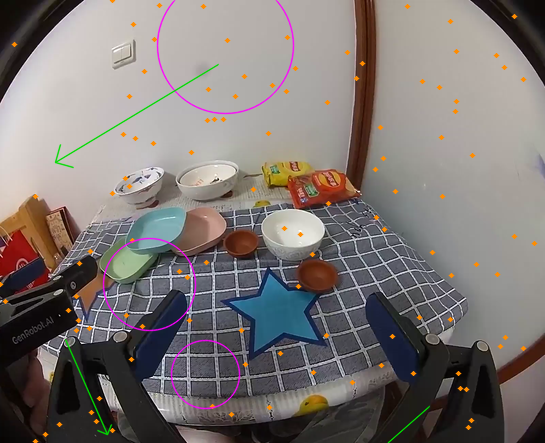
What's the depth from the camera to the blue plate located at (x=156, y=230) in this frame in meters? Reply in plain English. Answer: Estimated at 0.444 m.
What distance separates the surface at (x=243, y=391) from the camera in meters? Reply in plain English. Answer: The surface at (x=243, y=391) sits about 0.211 m away.
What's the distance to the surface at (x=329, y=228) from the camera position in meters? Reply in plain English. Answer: It's 0.486 m away.
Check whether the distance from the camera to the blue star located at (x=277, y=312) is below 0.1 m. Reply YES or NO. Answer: NO
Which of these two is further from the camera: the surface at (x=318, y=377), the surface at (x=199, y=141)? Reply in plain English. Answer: The surface at (x=199, y=141).
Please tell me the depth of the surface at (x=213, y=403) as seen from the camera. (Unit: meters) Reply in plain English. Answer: 0.198 m from the camera.
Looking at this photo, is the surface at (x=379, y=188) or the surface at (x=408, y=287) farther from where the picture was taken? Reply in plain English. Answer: Looks like the surface at (x=379, y=188).
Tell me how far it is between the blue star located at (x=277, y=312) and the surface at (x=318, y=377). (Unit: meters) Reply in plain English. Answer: roughly 0.127 m
